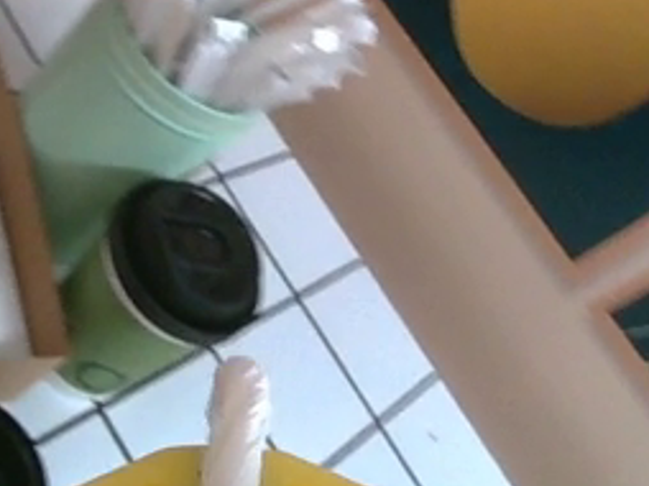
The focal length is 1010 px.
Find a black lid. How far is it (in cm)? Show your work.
Pixel: (182, 251)
Endpoints: (185, 182), (185, 338)
Apparent size = 338 - 182 = 156 px
True size: about 7.9 cm
Depth = focal length * true size / apparent size = 1010 * 7.9 / 156 = 51.1 cm
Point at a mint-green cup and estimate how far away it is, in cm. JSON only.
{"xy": [108, 124], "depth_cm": 51.5}
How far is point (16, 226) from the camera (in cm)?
53.8
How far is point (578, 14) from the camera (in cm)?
71.6
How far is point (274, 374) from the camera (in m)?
0.65
